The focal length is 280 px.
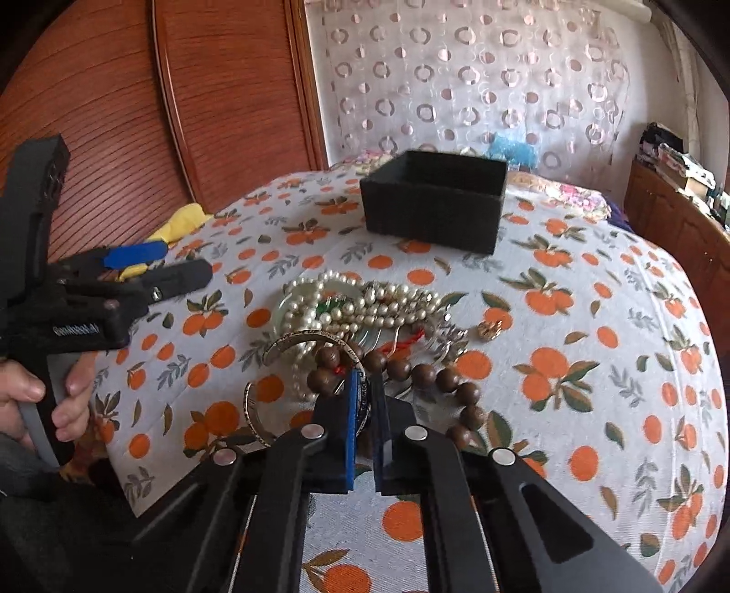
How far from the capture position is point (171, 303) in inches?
9.44

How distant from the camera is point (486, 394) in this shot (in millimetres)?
141

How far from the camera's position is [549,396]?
13.1cm

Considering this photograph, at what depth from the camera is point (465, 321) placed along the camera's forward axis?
0.592 feet

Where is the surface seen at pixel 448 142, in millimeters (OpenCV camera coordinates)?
(625, -1221, 1752)

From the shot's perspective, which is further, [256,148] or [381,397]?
[256,148]

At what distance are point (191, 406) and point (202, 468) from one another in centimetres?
12.4

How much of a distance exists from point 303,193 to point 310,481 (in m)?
0.399

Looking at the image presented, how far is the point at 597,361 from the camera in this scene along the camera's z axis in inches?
5.43

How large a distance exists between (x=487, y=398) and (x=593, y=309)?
5.04 inches

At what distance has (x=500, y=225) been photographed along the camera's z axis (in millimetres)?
264

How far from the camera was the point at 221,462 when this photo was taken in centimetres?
6.1

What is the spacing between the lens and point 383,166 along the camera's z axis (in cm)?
26.7

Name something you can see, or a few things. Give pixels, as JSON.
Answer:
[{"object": "brown wooden bead bracelet", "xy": [411, 370]}, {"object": "silver engraved bangle", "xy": [335, 339]}]

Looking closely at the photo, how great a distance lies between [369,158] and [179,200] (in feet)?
3.167

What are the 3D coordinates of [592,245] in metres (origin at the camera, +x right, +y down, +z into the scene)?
(0.251, -0.069, 0.226)

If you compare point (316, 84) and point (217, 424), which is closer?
point (217, 424)

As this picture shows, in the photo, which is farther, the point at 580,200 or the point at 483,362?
the point at 580,200
